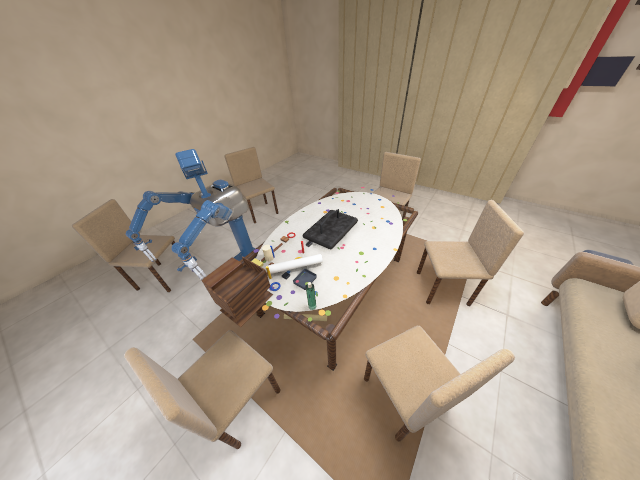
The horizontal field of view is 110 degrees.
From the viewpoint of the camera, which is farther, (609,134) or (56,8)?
(609,134)

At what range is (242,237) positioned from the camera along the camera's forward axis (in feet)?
7.507

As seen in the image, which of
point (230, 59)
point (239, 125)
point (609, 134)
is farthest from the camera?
point (239, 125)

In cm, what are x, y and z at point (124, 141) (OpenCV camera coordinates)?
(-260.7, -131.3, 302.1)

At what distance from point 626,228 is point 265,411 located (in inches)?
195.21

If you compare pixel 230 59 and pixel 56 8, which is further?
pixel 230 59

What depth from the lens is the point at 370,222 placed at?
7.295 ft

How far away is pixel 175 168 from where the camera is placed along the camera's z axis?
3.643 meters

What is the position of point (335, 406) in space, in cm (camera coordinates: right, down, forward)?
(11.7, 126.1, 171.6)

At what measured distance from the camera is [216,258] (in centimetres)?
302.4

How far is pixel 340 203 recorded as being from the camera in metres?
2.514

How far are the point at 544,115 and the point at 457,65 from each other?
49.08 inches

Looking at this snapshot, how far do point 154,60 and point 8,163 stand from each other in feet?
6.538

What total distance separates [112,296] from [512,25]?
5.529 m

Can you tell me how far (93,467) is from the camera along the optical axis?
60.53 inches

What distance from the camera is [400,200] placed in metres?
2.966

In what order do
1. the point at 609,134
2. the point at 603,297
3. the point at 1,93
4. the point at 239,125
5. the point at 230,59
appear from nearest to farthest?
the point at 603,297 → the point at 1,93 → the point at 609,134 → the point at 230,59 → the point at 239,125

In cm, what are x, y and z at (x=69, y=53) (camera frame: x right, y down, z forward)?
(-266.7, -198.6, 241.3)

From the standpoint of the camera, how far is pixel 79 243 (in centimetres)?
300.8

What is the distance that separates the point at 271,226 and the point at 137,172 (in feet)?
6.677

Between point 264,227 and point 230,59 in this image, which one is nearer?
point 264,227

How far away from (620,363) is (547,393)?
49.8cm

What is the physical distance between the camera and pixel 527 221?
3275mm
